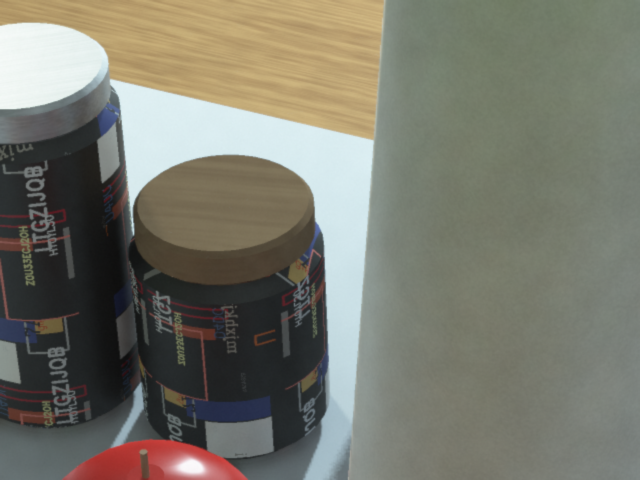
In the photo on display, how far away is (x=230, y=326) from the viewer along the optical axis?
0.830 meters

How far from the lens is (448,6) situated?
45.1 centimetres

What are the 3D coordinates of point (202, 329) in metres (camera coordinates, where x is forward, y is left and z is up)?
(0.832, 0.042, -0.032)

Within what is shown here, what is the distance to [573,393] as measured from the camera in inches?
19.37

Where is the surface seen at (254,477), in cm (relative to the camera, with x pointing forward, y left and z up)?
(86.6, 2.4, -8.9)

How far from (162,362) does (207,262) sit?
0.053m

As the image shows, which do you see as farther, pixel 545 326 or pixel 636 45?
pixel 545 326

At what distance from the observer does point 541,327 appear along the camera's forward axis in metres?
0.480

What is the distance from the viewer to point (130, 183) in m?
1.031

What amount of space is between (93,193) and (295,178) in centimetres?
7.5

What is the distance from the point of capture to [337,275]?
38.13 inches

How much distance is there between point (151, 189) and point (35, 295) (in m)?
0.058

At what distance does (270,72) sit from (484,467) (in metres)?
2.093

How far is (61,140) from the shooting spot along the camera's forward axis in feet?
2.691

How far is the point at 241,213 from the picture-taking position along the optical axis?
836 millimetres

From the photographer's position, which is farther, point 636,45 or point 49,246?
point 49,246

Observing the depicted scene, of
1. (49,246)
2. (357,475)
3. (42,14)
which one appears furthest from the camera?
(42,14)
